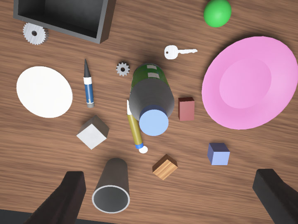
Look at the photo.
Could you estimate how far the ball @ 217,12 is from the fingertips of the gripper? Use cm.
28.0 cm.
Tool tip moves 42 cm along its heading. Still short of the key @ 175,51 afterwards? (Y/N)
N.
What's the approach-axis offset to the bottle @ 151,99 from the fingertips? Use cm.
14.8 cm.
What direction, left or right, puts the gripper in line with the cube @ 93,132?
Left.
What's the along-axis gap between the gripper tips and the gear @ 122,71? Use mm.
282 mm.
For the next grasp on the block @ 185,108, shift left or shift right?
Right.
